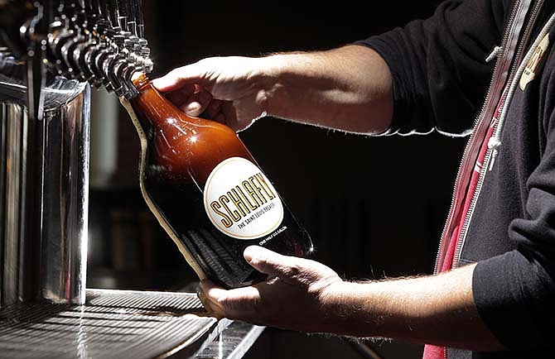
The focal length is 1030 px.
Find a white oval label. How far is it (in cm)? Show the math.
Position in the image: (242, 200)
Edge pixels: (215, 166), (268, 233)
Span in pixels = √((268 − 215)² + (233 − 166)²) = 85 px
Real span ≈ 9.8 cm
Distance from the camera = focal length × real span / span in pixels = 1030 × 9.8 / 85 = 118.8 cm
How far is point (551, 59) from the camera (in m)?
1.17
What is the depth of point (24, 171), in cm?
133.5
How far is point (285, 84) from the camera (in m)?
1.49
